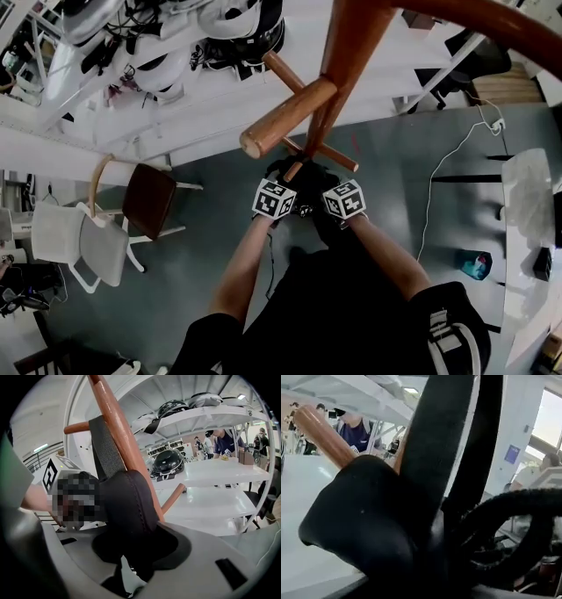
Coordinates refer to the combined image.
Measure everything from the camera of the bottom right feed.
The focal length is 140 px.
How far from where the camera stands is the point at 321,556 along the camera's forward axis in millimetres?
574

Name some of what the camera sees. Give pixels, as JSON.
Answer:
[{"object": "black strap", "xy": [444, 430]}]

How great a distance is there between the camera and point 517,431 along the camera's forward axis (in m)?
3.811

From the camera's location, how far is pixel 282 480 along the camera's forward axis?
37.7 cm

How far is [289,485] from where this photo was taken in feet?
1.234

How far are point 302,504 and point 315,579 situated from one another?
405mm

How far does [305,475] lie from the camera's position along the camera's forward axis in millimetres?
498

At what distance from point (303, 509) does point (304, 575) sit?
37.6cm

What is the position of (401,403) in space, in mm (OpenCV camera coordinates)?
(-80, -376, 584)

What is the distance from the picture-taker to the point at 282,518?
63.6cm

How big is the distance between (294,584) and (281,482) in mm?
467

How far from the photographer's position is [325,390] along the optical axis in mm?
556

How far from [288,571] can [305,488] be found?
442 millimetres

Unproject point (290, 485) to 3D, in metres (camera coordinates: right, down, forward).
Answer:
(-0.475, -0.023, 0.380)

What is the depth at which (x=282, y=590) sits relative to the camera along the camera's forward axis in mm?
313
